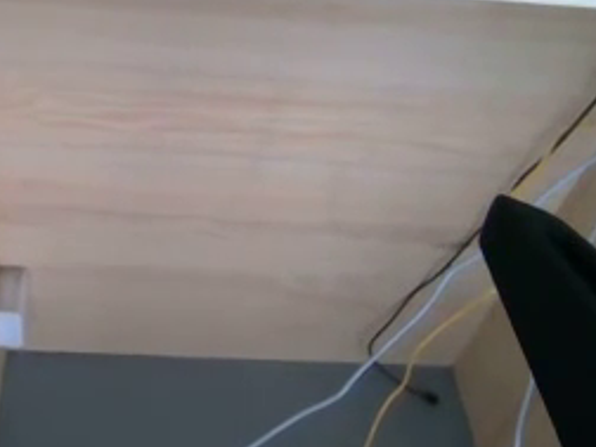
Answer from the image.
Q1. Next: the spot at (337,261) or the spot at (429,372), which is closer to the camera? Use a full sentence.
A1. Of the two, the spot at (337,261) and the spot at (429,372), the one nearest the camera is the spot at (337,261).

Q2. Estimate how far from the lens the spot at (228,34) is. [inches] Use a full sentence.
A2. The depth of the spot at (228,34) is 33.5 inches.

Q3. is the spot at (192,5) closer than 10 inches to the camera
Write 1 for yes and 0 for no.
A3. 0

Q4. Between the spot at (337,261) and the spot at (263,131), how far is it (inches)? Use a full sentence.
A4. The segment joining the spot at (263,131) and the spot at (337,261) has a length of 10.4 inches.

